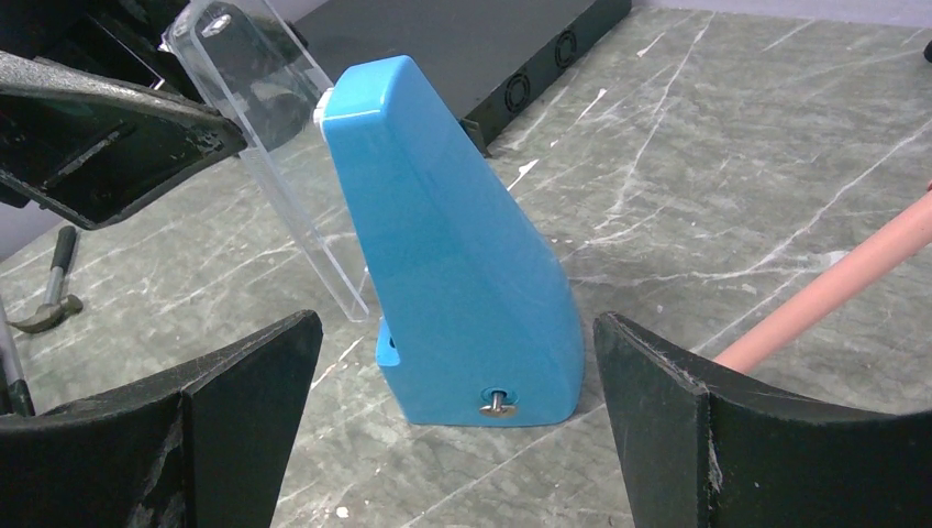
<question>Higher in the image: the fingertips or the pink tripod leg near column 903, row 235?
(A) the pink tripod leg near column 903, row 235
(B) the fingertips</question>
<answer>A</answer>
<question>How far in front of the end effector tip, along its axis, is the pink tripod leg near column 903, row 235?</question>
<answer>4cm</answer>
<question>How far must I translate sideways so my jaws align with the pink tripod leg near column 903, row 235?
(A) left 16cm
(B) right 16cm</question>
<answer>B</answer>
